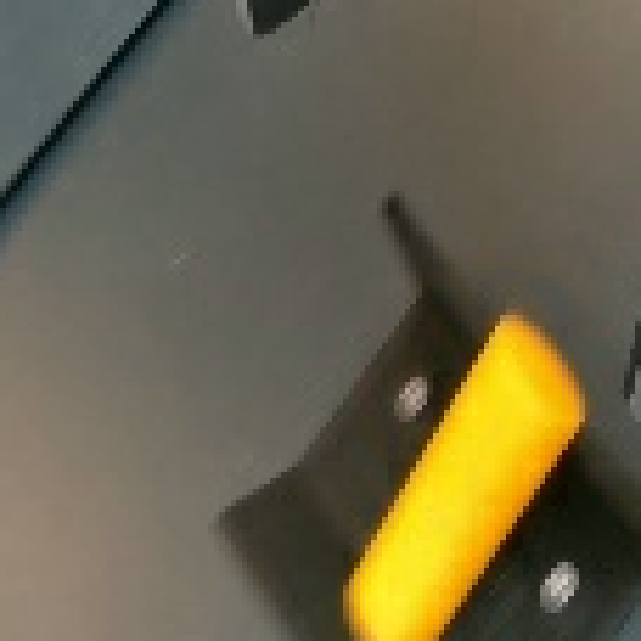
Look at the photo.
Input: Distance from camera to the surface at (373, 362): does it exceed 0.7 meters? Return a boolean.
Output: false
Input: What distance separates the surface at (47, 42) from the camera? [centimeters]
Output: approximately 40.6 centimeters
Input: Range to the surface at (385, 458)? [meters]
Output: approximately 0.336 meters
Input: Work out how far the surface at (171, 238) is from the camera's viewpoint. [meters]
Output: approximately 0.393 meters
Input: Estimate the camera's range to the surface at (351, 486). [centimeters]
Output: approximately 33.8 centimeters
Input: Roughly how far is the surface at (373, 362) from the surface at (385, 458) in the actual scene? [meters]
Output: approximately 0.029 meters
